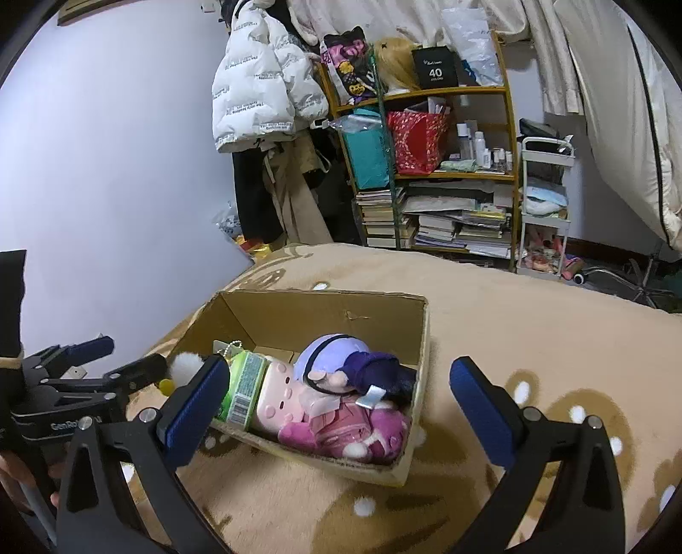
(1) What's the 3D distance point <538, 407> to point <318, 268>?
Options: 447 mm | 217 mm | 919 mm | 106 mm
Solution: 447 mm
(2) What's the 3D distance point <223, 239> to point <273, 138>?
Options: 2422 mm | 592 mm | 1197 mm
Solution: 592 mm
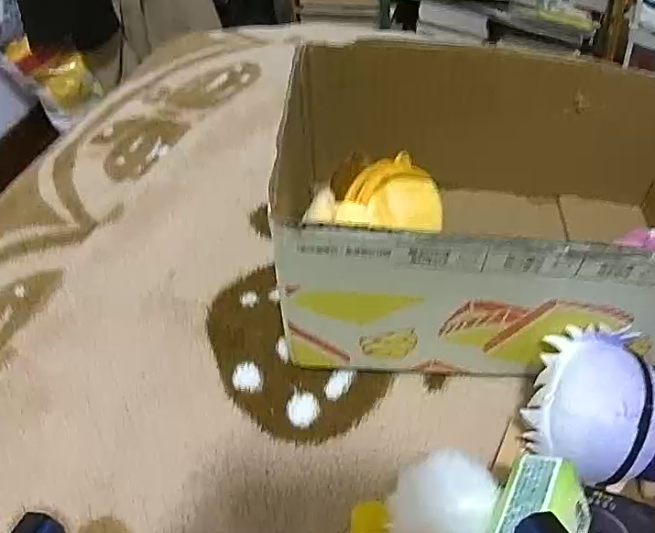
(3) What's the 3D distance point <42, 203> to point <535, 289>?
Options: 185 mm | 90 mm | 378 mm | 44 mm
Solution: 378 mm
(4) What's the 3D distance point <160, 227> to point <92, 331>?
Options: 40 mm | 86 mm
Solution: 86 mm
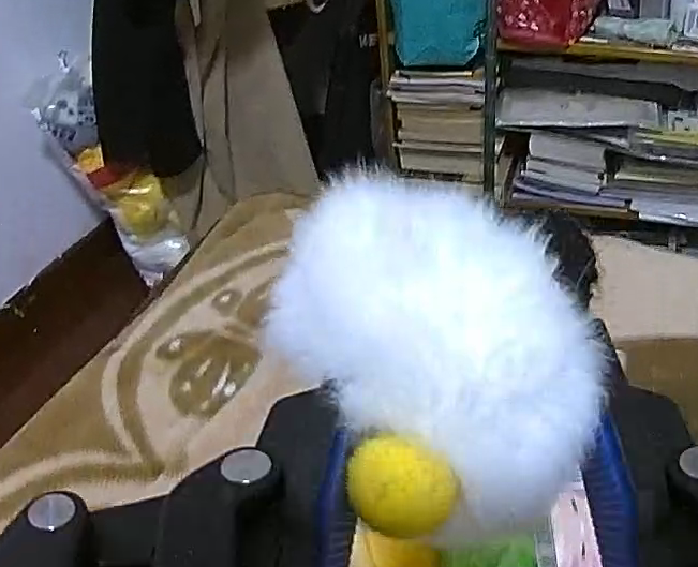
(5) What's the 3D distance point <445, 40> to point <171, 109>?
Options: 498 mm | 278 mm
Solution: 498 mm
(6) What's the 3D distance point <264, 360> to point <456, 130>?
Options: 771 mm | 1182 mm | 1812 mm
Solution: 771 mm
